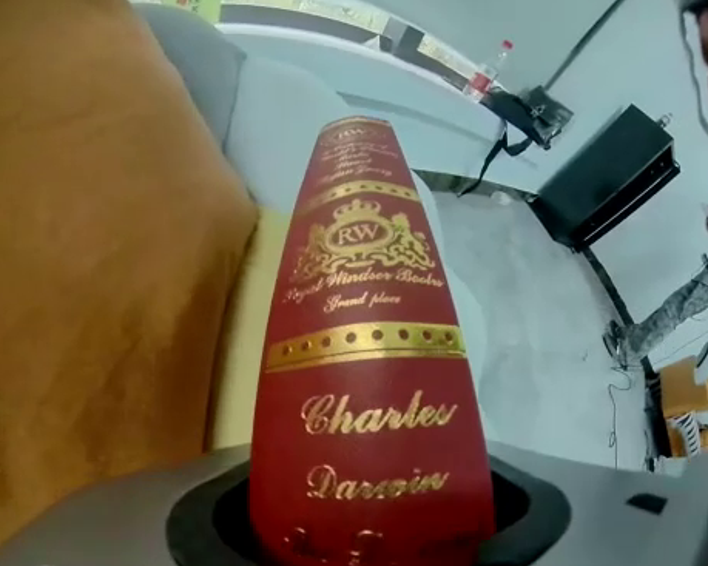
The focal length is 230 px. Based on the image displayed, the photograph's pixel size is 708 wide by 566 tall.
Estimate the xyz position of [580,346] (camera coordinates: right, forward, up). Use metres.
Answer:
(0.992, 0.735, -0.243)

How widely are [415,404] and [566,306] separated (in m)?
1.263

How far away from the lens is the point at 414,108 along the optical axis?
22.09 inches

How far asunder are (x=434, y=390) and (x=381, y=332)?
0.076 feet

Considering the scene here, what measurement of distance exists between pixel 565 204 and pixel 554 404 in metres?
1.270

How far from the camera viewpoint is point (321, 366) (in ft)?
0.219

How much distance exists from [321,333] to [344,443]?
0.110 ft

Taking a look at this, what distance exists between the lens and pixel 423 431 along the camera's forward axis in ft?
0.175

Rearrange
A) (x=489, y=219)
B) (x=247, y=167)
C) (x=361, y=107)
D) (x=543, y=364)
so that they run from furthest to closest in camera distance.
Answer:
(x=489, y=219) > (x=543, y=364) > (x=361, y=107) > (x=247, y=167)

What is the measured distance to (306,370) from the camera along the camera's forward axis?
6.8cm

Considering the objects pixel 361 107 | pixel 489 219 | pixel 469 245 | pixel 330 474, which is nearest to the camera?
pixel 330 474

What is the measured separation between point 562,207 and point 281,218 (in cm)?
167.7

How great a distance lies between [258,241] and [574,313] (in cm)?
130.7

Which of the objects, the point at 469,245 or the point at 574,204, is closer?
the point at 469,245

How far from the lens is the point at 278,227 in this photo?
28.6 centimetres

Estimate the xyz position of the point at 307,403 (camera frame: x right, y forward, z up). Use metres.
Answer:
(-0.014, 0.063, -0.035)

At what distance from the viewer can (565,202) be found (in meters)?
1.130

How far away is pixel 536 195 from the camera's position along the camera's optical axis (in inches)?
51.33

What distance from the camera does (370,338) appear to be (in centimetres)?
6.7

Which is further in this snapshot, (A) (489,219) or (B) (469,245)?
(A) (489,219)

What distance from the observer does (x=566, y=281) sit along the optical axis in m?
0.977

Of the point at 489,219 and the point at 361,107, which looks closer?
the point at 361,107

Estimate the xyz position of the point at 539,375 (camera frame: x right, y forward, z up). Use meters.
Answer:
(0.593, 0.579, -0.280)
